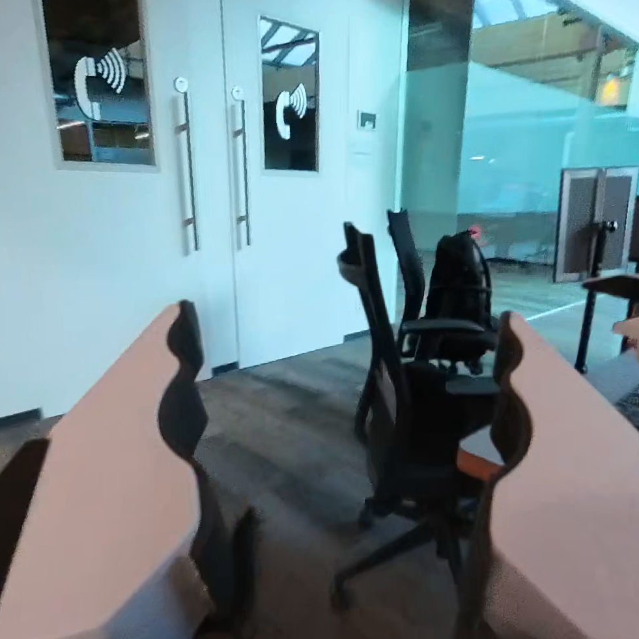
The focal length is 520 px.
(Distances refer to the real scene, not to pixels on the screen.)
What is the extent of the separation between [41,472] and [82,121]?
2.798 m

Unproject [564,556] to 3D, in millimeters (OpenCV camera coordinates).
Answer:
(33, 32, 66)

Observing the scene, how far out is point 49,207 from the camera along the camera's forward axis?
2490mm

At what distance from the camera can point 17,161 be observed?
238.1 cm

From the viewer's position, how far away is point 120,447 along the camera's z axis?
87 mm

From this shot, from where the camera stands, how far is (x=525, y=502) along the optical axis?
0.074 meters

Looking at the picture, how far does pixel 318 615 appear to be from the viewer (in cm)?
136.4

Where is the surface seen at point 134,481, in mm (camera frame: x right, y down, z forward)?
(-28, 25, 80)

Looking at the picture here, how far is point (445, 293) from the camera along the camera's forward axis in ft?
7.455

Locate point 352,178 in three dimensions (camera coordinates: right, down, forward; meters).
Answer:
(0.247, -0.953, 3.717)

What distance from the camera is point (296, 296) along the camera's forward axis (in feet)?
11.641

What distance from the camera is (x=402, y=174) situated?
3964 mm

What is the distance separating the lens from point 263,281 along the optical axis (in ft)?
10.992
